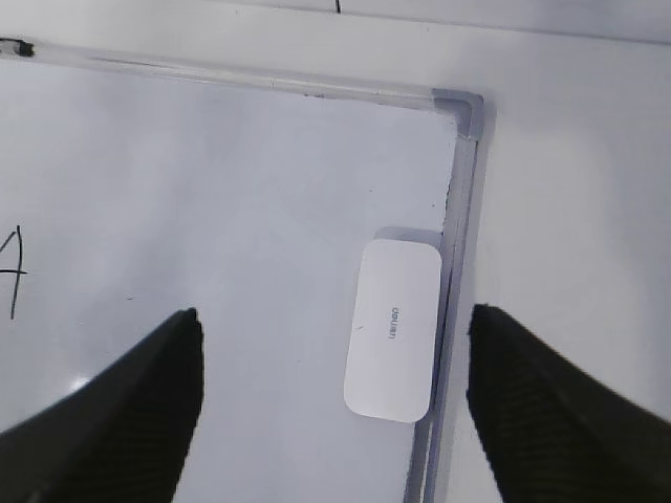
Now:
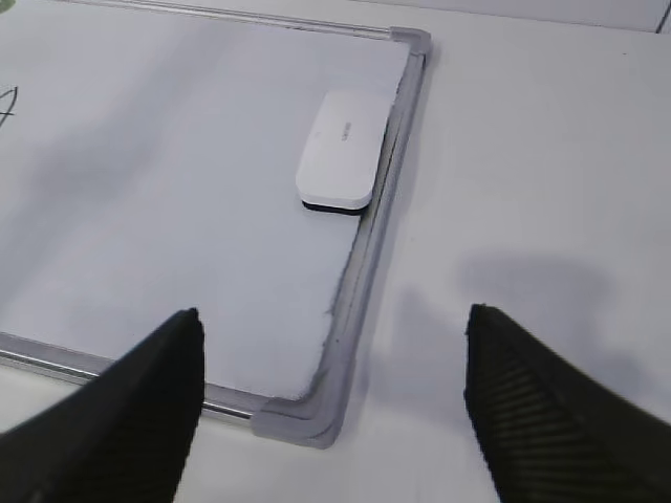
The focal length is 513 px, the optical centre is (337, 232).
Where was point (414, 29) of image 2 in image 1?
[461, 93]
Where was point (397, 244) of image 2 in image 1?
[458, 447]
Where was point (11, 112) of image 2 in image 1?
[22, 270]
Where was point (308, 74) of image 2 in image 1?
[339, 183]
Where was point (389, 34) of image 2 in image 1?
[430, 101]
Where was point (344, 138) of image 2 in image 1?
[392, 331]
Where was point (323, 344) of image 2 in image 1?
out of view
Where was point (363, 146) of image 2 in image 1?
[415, 342]
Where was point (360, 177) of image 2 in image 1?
[414, 394]
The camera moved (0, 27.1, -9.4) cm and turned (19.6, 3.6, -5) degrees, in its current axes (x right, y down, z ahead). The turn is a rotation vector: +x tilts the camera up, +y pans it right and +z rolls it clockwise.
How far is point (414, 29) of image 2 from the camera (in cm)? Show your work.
Same point in image 1: (461, 93)
Lens distortion: small
With the camera's turn undone = (461, 93) rotated by (-19.6, -3.6, 5) degrees = (428, 282)
Disparity in y = 282 - 29 = 253 px
Pixels from centre = 282 - 232 = 50 px
Depth = (focal length * move down - pixels from centre * move ahead) / disparity = (513 * 27.1 - 50 * (-9.4)) / 253 = (13902.3 - (-470)) / 253 = 14372.3 / 253 = 56.8 cm
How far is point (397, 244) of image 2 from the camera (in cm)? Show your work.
Same point in image 1: (458, 447)
Lens distortion: small
With the camera's turn undone = (458, 447) rotated by (-19.6, -3.6, 5) degrees = (417, 706)
Disparity in y = 706 - 244 = 462 px
Pixels from centre = 706 - 232 = 474 px
Depth = (focal length * move down - pixels from centre * move ahead) / disparity = (513 * 27.1 - 474 * (-9.4)) / 462 = (13902.3 - (-4455.6)) / 462 = 18357.9 / 462 = 39.7 cm
